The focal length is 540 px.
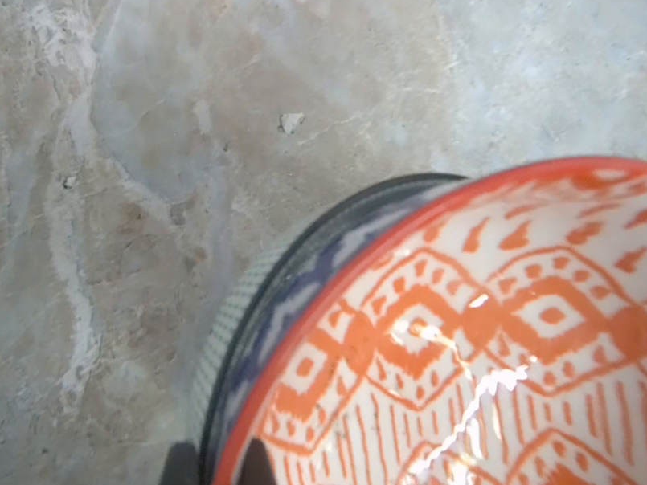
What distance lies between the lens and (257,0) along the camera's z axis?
174 mm

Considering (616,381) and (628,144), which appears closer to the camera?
(616,381)

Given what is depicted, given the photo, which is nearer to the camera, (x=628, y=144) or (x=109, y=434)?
(x=109, y=434)

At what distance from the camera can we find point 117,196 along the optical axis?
6.42 inches

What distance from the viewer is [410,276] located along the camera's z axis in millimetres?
141

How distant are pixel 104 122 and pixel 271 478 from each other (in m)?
0.117

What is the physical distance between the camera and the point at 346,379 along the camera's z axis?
0.454 feet

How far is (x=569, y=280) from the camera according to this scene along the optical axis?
0.448 feet

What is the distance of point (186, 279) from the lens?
0.172 metres

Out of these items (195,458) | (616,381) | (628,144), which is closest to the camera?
(195,458)

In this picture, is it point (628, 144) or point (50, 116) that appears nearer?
point (50, 116)

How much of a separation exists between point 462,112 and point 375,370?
0.100 meters

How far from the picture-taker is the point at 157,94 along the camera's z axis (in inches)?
6.49

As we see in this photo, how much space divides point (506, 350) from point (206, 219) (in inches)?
3.55

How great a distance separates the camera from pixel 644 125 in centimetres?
22.5

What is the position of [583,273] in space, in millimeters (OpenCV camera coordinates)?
(54, 5, 133)

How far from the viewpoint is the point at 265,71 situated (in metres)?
0.176

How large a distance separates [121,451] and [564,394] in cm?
12.4

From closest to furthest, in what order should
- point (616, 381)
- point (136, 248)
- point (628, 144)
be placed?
point (616, 381), point (136, 248), point (628, 144)

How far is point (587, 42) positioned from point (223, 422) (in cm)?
19.6

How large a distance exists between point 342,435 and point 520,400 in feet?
0.150

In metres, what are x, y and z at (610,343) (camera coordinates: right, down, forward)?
(0.062, 0.020, 0.142)

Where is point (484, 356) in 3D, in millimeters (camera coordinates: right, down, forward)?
(38, 25, 150)
